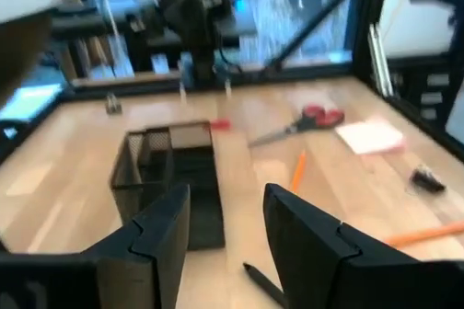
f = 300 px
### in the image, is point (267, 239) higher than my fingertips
No.

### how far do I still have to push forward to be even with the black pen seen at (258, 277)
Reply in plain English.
Along where the gripper points, the separation between its tips and the black pen seen at (258, 277) is 13.1 centimetres.

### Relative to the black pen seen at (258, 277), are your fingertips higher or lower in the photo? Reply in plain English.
The fingertips are higher in the photo.

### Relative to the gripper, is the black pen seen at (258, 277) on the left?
no

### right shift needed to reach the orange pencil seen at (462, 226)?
yes

